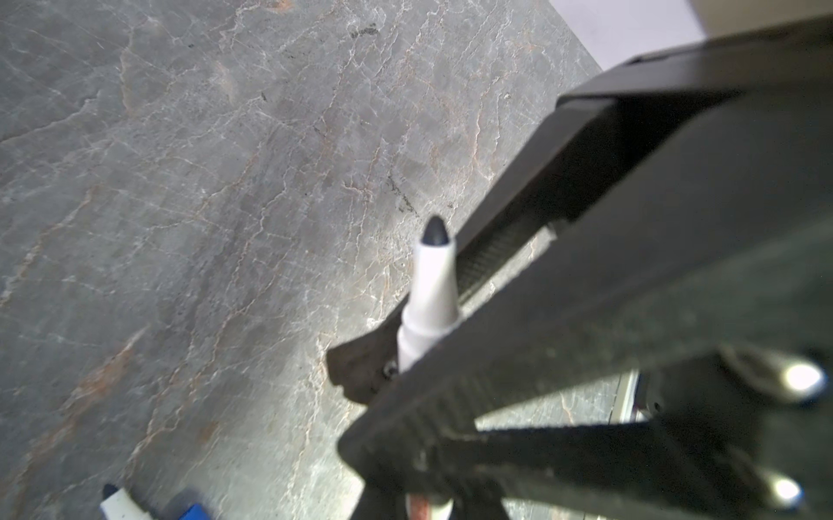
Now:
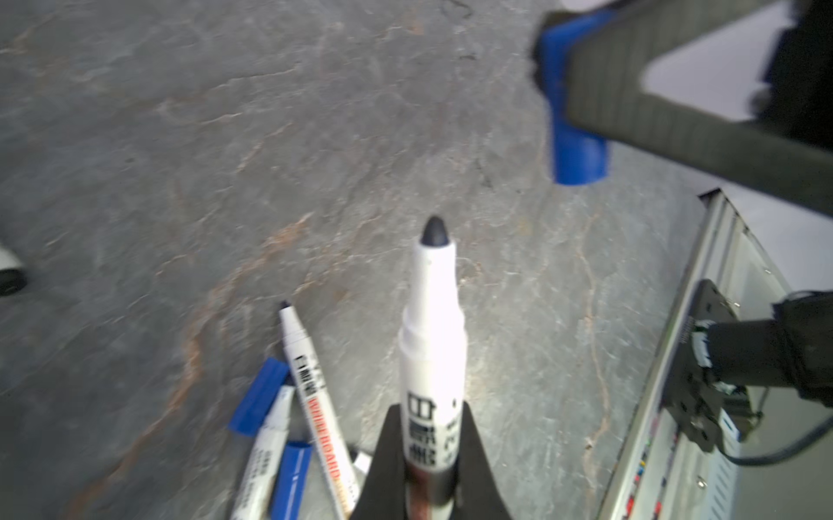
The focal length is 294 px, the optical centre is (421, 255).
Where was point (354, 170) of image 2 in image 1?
[207, 244]
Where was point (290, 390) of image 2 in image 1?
out of view
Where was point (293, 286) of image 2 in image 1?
[126, 449]
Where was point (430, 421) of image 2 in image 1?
moved
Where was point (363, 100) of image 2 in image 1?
[209, 133]
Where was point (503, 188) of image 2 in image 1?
[429, 207]
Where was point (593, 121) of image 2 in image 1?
moved
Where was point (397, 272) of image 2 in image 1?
[290, 371]
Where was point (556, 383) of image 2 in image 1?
hidden
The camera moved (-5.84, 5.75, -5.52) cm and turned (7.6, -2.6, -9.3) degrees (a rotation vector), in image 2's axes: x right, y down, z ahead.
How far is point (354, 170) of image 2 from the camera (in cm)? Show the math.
Same point in image 1: (207, 244)
Lens distortion: small
Without the rotation = (207, 244) rotated by (-7.6, 2.6, 9.3) degrees = (229, 250)
Shift in x = 229 - 354 = -125 px
Pixels from centre = 229 - 421 = -192 px
Depth = (focal length * move right - pixels from centre * move ahead) / shift = (294 * (-5.84) - (-192) * (-5.52)) / (-125) = (-1716.96 - 1059.84) / (-125) = -2776.8 / (-125) = 22.2 cm
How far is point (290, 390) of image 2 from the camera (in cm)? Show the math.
Same point in image 1: out of view, so can't triangulate
Depth by eye ~ 15.8 cm
